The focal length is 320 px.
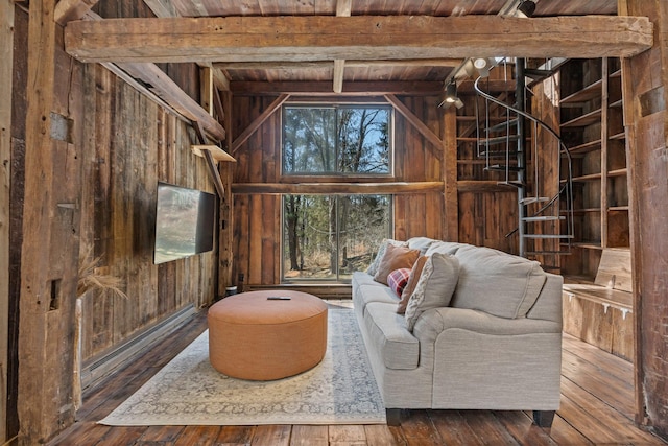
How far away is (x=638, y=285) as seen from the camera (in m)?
1.87

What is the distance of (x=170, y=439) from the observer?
1.70 m

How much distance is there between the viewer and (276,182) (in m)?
4.93

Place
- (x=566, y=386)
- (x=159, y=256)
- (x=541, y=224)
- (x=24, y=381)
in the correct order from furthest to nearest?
(x=541, y=224)
(x=159, y=256)
(x=566, y=386)
(x=24, y=381)

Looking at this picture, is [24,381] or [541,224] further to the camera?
[541,224]

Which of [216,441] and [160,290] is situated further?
[160,290]

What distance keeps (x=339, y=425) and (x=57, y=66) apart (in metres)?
2.49

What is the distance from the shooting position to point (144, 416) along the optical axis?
1.88 m

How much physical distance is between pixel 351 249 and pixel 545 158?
301cm

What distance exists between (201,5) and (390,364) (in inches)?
137

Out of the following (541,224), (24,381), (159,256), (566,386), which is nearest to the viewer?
(24,381)

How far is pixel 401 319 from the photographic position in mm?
2184

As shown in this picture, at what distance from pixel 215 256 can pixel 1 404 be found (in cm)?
321

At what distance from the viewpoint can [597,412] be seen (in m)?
1.97

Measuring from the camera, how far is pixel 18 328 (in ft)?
5.49

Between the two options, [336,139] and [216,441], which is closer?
[216,441]

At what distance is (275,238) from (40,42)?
139 inches

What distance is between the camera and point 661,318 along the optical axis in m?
1.76

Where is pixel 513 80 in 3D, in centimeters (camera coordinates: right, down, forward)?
(261, -207, 471)

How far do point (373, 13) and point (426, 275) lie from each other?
105 inches

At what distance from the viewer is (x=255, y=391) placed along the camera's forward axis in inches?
84.5

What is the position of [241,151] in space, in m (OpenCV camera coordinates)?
(-1.41, -1.09, 4.96)

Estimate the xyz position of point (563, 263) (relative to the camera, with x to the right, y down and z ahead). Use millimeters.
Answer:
(3045, 541, 4301)
